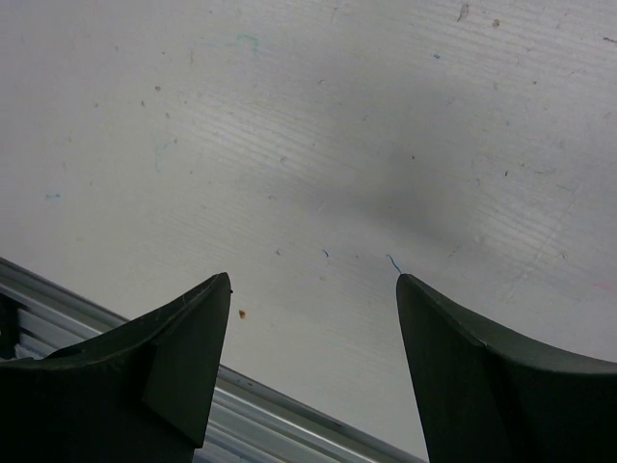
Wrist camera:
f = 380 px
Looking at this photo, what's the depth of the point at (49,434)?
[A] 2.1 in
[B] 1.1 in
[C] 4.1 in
[A]
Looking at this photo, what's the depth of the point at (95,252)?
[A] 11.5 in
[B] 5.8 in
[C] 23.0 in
[A]
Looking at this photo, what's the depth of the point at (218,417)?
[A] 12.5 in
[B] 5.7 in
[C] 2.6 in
[A]
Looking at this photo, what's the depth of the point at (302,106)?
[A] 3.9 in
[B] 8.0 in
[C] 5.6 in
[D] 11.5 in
[B]
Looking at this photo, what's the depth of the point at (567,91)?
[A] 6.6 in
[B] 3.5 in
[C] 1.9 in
[A]
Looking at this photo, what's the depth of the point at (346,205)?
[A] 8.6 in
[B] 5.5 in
[A]
